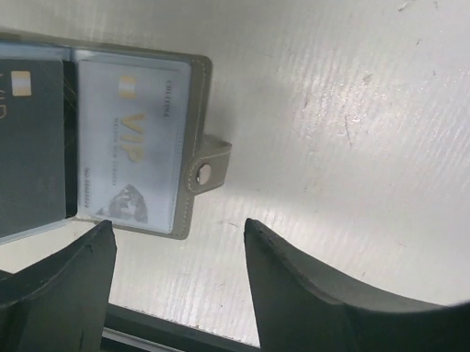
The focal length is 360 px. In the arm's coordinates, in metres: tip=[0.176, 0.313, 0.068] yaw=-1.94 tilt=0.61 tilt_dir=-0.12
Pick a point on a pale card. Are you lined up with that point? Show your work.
Pale card: at (131, 144)
Where the gripper would land, going straight down: (196, 196)
Gap right in the picture ≈ -0.034 m
Gap up in the picture ≈ 0.025 m
Picture right, in the arm's axes = (cos(yaw), sin(yaw)) = (cos(-1.94), sin(-1.94)) = (-0.361, -0.933)
Picture up, in the arm's axes = (-sin(yaw), cos(yaw)) = (0.933, -0.361)
Move = gap right × picture right + gap up × picture up = -0.034 × (-0.361, -0.933) + 0.025 × (0.933, -0.361) = (0.036, 0.023) m
Goal = tip + move = (0.176, 0.313) + (0.036, 0.023) = (0.212, 0.336) m
Length of the move = √(0.036² + 0.023²) = 0.043 m
Lined up (within 0.02 m)? 0.043 ≥ 0.02, so no
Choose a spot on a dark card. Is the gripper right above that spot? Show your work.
Dark card: at (17, 149)
Where the gripper would land, going straight down: (196, 196)
Gap right in the picture ≈ -0.084 m
Gap up in the picture ≈ 0.026 m
Picture right, in the arm's axes = (cos(yaw), sin(yaw)) = (cos(-1.94), sin(-1.94)) = (-0.361, -0.933)
Picture up, in the arm's axes = (-sin(yaw), cos(yaw)) = (0.933, -0.361)
Move = gap right × picture right + gap up × picture up = -0.084 × (-0.361, -0.933) + 0.026 × (0.933, -0.361) = (0.055, 0.069) m
Goal = tip + move = (0.176, 0.313) + (0.055, 0.069) = (0.231, 0.382) m
Length of the move = √(0.055² + 0.069²) = 0.088 m
Lined up (within 0.02 m)? 0.088 ≥ 0.02, so no
